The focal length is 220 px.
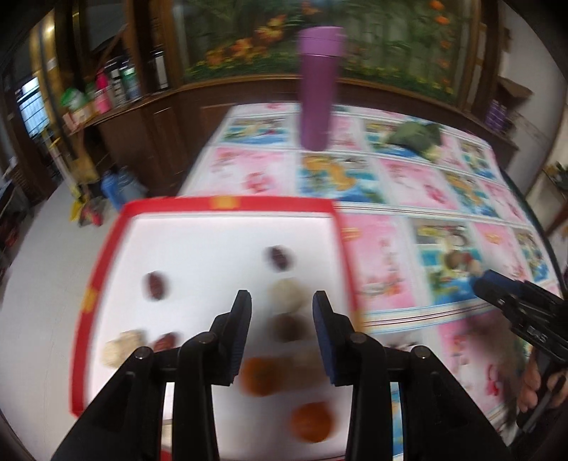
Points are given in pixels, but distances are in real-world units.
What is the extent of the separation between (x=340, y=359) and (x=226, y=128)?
0.45m

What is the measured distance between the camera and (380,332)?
6.78 inches

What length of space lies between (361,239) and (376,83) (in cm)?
116.8

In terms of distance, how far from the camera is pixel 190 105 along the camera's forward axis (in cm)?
102.8

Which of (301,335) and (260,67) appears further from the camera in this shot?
(260,67)

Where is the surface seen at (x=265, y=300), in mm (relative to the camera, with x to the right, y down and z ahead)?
(-14, 53, 186)

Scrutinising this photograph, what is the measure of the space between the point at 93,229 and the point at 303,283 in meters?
1.85

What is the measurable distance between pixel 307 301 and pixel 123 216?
232mm

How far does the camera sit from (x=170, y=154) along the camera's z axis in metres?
1.21

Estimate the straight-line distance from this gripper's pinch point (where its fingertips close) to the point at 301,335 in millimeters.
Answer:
60

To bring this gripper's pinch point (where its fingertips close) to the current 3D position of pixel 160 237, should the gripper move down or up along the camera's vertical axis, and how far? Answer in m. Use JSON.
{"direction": "up", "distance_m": 0.037}

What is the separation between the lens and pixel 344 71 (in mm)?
888

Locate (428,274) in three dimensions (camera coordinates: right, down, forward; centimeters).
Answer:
(16.5, 3.9, 20.5)

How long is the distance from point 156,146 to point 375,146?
4.156 ft

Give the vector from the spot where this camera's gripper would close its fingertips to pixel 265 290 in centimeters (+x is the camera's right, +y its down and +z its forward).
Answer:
(-1.4, 1.1, 6.1)

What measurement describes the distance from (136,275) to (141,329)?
0.06 metres

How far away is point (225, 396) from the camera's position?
133 mm

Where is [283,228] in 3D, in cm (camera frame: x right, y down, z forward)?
(0.1, -1.2, 23.5)

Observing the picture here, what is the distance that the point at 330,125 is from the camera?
323 mm

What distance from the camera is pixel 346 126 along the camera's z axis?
16.06 inches

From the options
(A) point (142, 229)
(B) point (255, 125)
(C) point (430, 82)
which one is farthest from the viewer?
(C) point (430, 82)

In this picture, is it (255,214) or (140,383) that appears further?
(255,214)

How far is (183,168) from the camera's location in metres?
1.33

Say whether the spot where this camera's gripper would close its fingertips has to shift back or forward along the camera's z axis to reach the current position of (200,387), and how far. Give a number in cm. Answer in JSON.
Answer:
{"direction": "back", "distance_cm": 7.9}

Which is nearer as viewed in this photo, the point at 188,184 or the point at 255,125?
the point at 188,184

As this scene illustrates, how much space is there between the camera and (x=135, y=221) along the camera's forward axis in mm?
235

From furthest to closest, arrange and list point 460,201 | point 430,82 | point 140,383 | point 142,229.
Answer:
1. point 430,82
2. point 460,201
3. point 142,229
4. point 140,383
